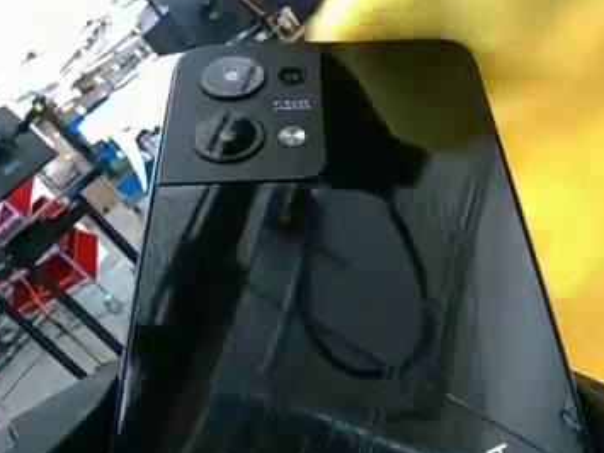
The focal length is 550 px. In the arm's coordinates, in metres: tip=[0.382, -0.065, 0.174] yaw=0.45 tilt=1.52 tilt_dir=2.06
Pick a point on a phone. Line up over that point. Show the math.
Phone: pixel (347, 445)
Going straight down, the gripper lands at: (333, 379)
Gap right in the image ≈ 0.002 m
Gap up in the image ≈ -0.023 m
Image right, in the arm's axes = (cos(yaw), sin(yaw)) = (cos(0.45), sin(0.45)) = (0.900, 0.435)
Image up, in the arm's axes = (-sin(yaw), cos(yaw)) = (-0.435, 0.900)
Move = gap right × image right + gap up × image up = 0.002 × (0.900, 0.435) + (-0.023) × (-0.435, 0.900) = (0.012, -0.020) m
Goal = tip + move = (0.382, -0.065) + (0.012, -0.020) = (0.394, -0.085) m
Distance to move = √(0.012² + (-0.020)²) = 0.023 m
Lined up before moving (within 0.02 m)? 0.023 ≥ 0.02, so no
